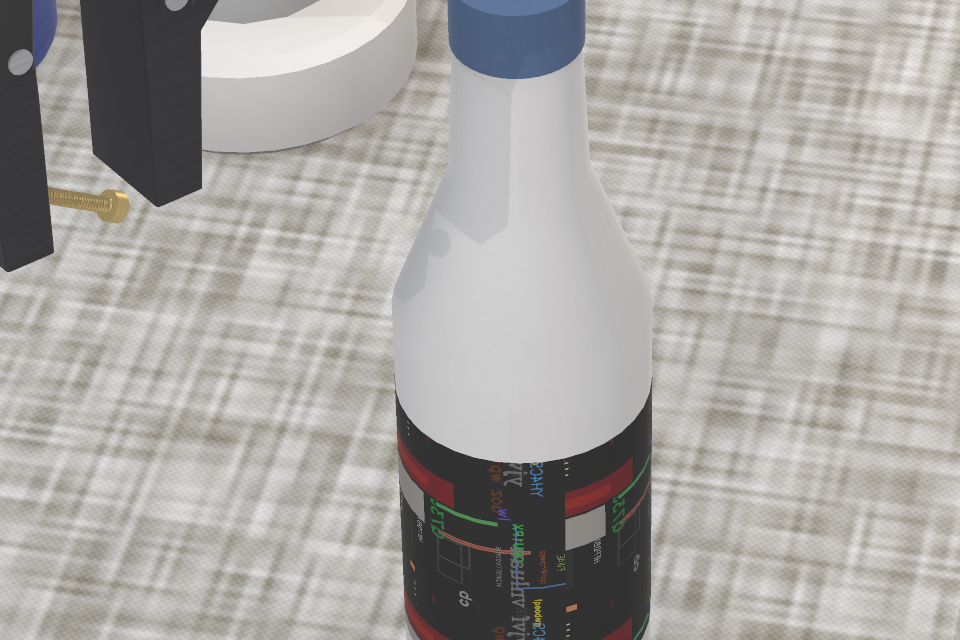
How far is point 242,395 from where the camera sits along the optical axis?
1196 mm

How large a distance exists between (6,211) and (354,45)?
1.739 ft

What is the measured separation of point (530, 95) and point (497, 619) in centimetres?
14.6

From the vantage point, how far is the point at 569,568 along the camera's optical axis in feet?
3.372

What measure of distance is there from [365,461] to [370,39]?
14.9 centimetres

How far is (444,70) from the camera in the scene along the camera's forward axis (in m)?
1.304

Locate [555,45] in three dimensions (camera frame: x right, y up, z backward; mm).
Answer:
(16, 59, -948)

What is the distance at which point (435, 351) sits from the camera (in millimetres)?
994

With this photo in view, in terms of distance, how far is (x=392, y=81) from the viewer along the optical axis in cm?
128.4

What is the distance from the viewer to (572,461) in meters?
1.006

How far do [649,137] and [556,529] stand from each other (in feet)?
0.921

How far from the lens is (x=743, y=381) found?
1.197 m

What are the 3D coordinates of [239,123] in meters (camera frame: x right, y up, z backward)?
(-0.069, 0.056, -1.264)

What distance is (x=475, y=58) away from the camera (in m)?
0.951

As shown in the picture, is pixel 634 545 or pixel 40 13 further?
pixel 40 13

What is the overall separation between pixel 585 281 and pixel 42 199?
263 millimetres

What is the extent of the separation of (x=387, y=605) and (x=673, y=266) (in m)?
0.155

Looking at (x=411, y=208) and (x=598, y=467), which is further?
(x=411, y=208)

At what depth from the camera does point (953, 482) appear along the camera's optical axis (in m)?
1.164

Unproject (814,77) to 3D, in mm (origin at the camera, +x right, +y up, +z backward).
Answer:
(99, 72, -1298)
